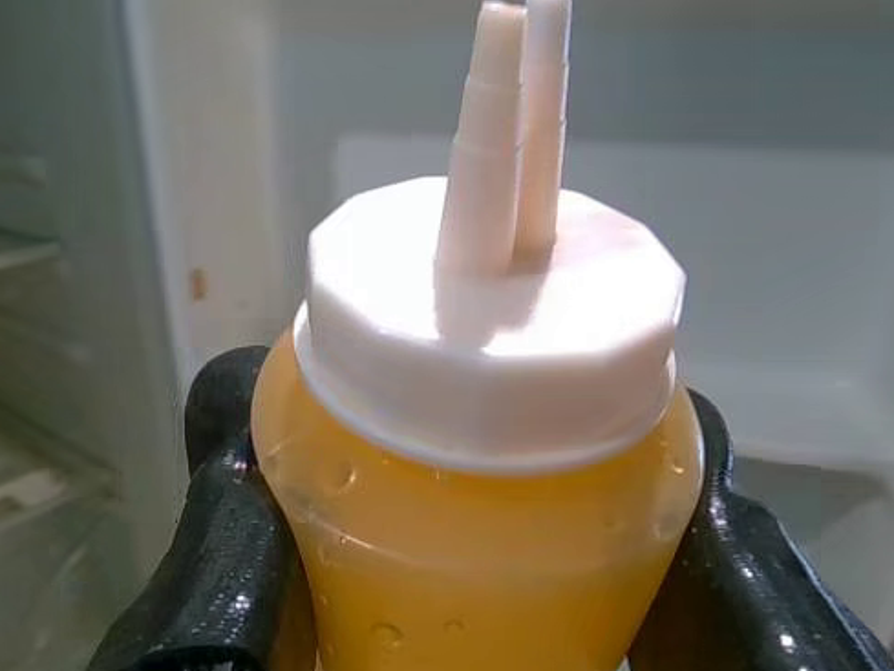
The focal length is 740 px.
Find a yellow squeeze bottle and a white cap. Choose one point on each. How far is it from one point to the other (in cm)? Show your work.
Yellow squeeze bottle: at (478, 436), depth ≈ 5.9 cm
White cap: at (534, 372), depth ≈ 5.7 cm
Offset across the image ≈ 0.6 cm
Depth offset = 5.9 - 5.7 = 0.2 cm
Distance = sqrt(offset across the image^2 + depth offset^2) = sqrt(0.6^2 + 0.2^2) = 0.6 cm
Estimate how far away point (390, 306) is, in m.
0.06
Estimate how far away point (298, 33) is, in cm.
33.3
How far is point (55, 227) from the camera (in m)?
0.47
